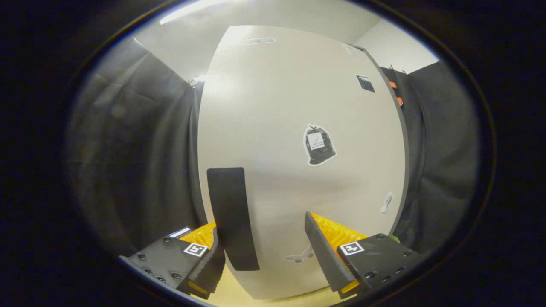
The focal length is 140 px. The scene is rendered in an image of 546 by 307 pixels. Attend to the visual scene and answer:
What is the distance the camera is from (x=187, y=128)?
804mm

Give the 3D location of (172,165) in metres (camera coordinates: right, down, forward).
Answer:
(-0.623, 0.043, 0.674)

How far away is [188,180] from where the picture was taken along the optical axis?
771 mm

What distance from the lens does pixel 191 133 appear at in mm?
810

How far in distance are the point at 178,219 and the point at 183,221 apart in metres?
0.039

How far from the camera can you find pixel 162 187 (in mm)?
563

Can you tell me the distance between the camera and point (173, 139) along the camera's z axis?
0.696m

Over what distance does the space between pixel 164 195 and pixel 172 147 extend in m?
0.337

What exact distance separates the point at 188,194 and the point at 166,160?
0.287 meters

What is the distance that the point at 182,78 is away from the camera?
68.1cm

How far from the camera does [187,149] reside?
2.610 ft

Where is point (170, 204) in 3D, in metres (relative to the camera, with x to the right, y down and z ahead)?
(-0.609, 0.296, 0.590)

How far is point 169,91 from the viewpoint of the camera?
1.933 ft

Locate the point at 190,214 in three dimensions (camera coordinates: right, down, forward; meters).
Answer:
(-0.560, 0.410, 0.712)

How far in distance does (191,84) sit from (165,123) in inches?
19.25

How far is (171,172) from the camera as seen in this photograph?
2.146 ft

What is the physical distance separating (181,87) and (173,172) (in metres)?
0.695

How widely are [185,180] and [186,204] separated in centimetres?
17.8
